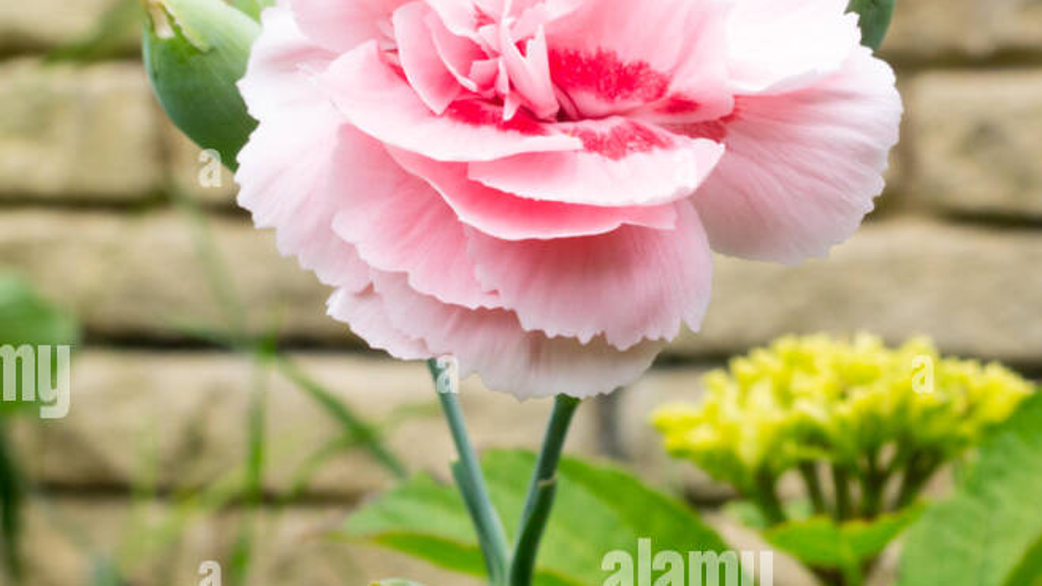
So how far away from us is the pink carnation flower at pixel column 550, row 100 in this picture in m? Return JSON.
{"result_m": 0.235}

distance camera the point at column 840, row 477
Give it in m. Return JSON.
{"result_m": 0.351}

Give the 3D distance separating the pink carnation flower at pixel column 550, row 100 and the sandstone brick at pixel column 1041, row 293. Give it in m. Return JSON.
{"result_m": 0.482}

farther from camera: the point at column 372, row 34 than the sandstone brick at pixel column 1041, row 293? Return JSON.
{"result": false}

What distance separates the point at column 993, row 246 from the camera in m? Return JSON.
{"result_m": 0.702}

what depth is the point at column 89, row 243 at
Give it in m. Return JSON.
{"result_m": 0.772}

